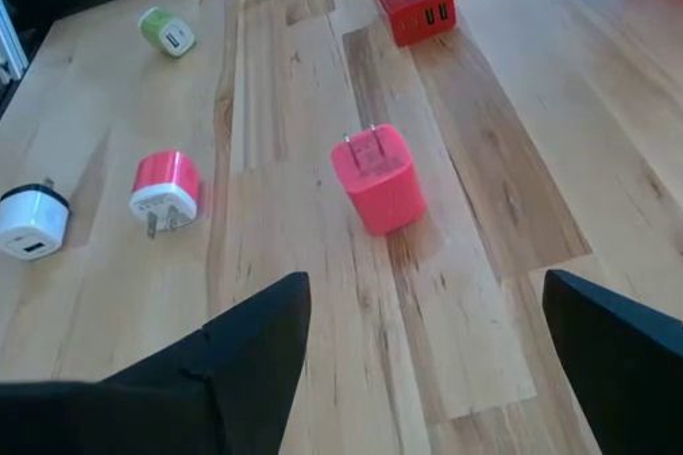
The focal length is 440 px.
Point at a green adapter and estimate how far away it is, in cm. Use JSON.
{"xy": [168, 30], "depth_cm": 35.7}
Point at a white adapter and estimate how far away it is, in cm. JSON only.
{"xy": [29, 222], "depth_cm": 25.1}
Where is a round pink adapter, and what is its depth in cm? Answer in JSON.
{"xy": [165, 189], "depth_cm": 23.5}
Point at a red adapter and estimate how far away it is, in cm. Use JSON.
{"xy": [413, 2], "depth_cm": 28.9}
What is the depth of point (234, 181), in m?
0.269
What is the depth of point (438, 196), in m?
0.227
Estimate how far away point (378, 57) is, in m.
0.308
